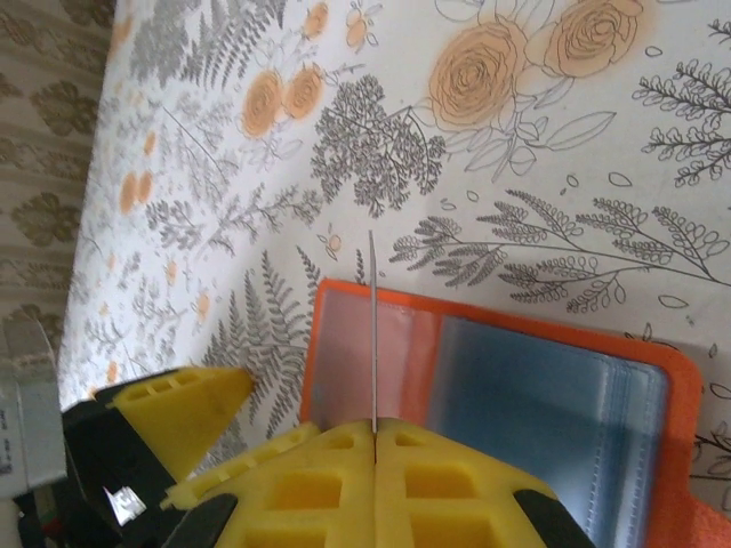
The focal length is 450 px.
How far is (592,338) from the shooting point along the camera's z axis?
0.385 feet

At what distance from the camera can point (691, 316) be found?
0.112 metres

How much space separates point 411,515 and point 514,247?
10.6 cm

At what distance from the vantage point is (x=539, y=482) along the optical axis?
6.5cm

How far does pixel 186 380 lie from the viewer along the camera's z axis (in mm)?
227

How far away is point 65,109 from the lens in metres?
0.555

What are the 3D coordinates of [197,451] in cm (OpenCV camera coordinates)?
(-8.7, 9.0, 22.3)

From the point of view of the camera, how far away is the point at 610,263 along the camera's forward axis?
12.6 cm

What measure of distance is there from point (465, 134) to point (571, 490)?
120 mm

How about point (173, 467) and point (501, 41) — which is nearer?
point (501, 41)

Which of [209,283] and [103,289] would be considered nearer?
[209,283]

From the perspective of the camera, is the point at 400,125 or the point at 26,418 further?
the point at 400,125

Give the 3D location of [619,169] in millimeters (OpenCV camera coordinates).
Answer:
(72, -30, 127)

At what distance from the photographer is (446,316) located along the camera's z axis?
152 mm

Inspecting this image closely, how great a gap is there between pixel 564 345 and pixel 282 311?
0.478 feet

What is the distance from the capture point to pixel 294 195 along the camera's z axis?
0.766 ft
